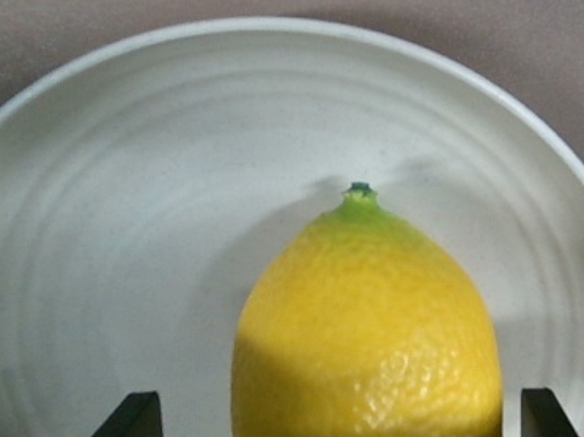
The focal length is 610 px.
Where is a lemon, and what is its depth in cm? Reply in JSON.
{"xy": [367, 381], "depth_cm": 11.9}
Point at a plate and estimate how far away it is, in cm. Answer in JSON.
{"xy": [112, 206], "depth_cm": 16.4}
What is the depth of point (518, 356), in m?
0.180
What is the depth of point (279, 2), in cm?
15.8
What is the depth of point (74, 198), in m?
0.161
